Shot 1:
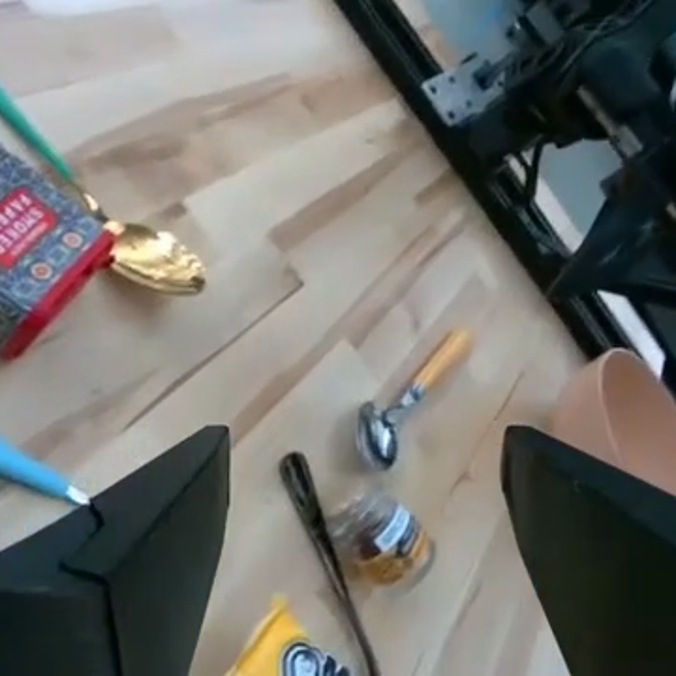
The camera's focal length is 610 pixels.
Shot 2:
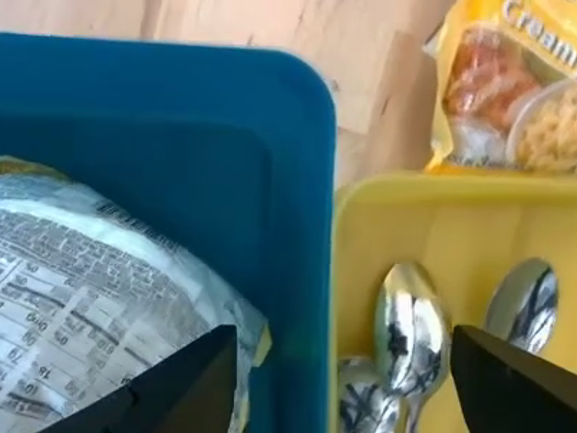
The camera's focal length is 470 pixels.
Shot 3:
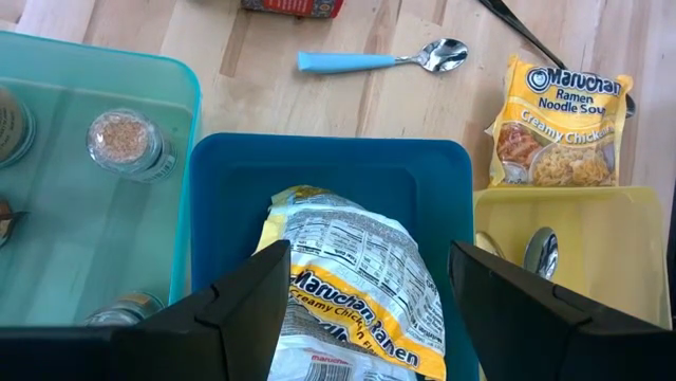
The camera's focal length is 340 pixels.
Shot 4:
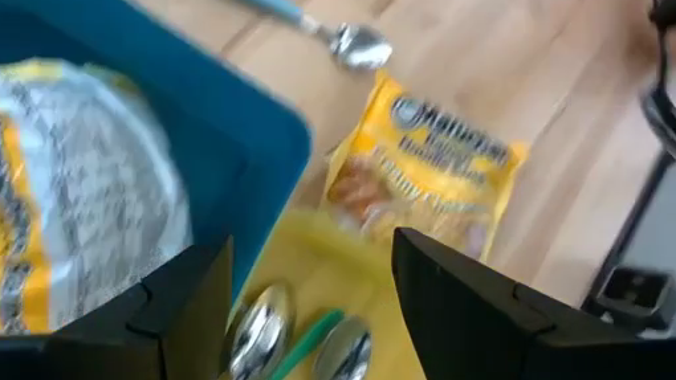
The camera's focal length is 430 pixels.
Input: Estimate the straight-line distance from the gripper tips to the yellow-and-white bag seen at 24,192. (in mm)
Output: 101 millimeters
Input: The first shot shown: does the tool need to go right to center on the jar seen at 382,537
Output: yes
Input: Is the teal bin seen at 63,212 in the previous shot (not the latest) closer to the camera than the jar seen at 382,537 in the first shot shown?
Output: yes
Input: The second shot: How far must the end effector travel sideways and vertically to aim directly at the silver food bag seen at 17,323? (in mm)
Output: left 76 millimeters, then up 7 millimeters
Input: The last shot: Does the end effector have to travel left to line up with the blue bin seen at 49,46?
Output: yes
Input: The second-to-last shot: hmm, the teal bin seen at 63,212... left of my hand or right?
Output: left
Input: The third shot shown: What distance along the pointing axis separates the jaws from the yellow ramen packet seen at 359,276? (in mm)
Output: 59 millimeters
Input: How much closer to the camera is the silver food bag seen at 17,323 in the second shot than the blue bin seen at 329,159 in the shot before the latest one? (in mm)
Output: 165 millimeters
